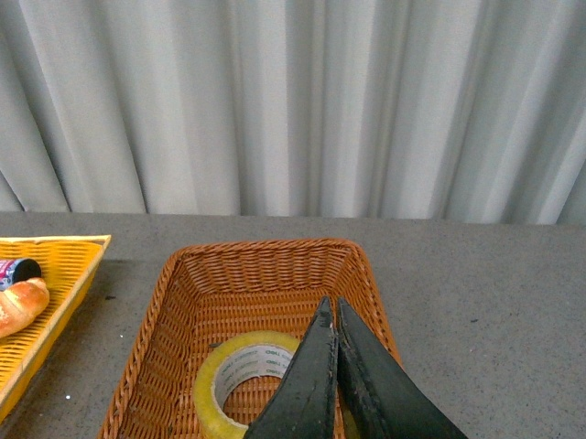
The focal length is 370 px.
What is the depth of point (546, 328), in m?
0.436
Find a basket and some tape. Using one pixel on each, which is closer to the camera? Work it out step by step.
Basket: at (218, 292), depth ~ 47.0 cm
Tape: at (249, 356), depth ~ 34.5 cm
Compare the depths: 34.5 < 47.0
Answer: tape
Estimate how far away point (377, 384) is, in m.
0.067
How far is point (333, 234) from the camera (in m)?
0.618
